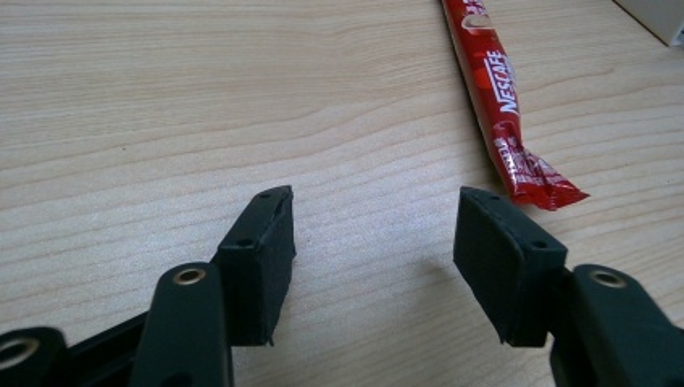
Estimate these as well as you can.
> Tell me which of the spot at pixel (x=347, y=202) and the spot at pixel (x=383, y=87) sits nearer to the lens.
spot at pixel (x=347, y=202)
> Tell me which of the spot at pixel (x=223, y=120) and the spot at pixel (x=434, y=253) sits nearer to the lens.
spot at pixel (x=434, y=253)
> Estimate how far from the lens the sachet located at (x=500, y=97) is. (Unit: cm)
13.1
